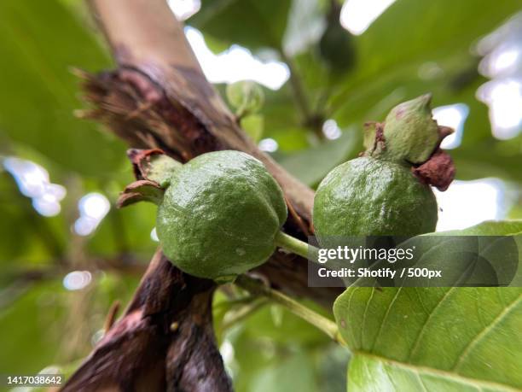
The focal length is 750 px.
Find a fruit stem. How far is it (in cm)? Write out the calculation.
Position in the image: (291, 307)
Edges: (238, 276), (345, 342)
Span in the image = sqrt((345 - 238)^2 + (342 - 276)^2) = 126 px
Physical span ≈ 3.0 cm
Depth = focal length * physical span / span in the image = 750 * 3.0 / 126 = 17.9 cm
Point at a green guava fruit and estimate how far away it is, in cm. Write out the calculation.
Position in the image: (388, 179)
Edges: (325, 244), (437, 125)
Span in the image = sqrt((437 - 325)^2 + (244 - 125)^2) = 163 px
Physical span ≈ 3.4 cm
Depth = focal length * physical span / span in the image = 750 * 3.4 / 163 = 15.6 cm
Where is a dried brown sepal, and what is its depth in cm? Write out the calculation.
Position in the image: (141, 193)
Edges: (116, 201), (163, 189)
Span in the image = sqrt((163 - 116)^2 + (201 - 189)^2) = 49 px
Physical span ≈ 1.1 cm
Depth = focal length * physical span / span in the image = 750 * 1.1 / 49 = 16.8 cm
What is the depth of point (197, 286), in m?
0.177
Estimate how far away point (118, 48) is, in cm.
23.1
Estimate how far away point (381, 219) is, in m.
0.149
